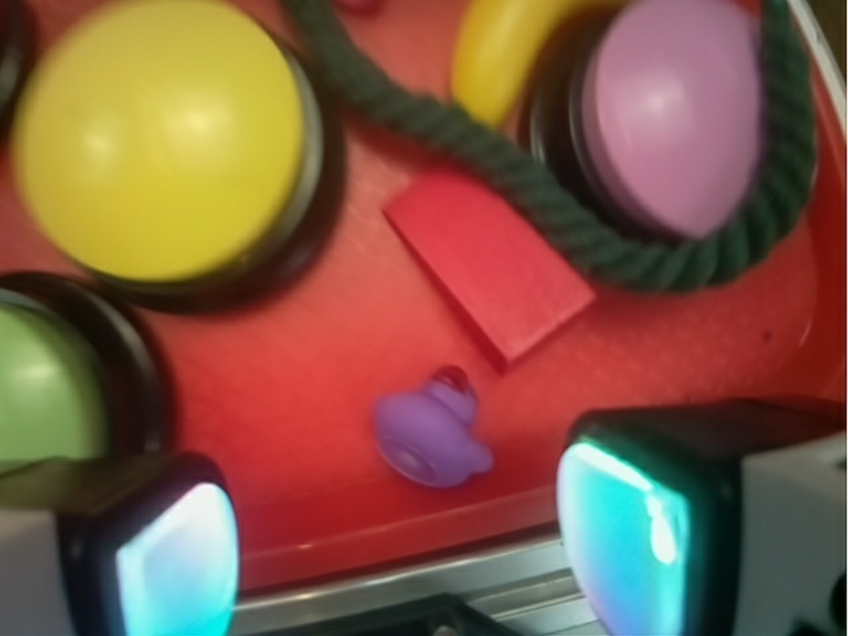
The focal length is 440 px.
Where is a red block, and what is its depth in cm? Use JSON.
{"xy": [510, 288], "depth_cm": 11.6}
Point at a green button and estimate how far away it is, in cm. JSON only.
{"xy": [51, 400], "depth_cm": 9.7}
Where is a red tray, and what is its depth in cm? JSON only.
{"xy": [281, 378], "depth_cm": 13.1}
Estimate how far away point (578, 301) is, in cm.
11.3
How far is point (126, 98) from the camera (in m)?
0.09
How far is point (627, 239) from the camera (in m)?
0.11
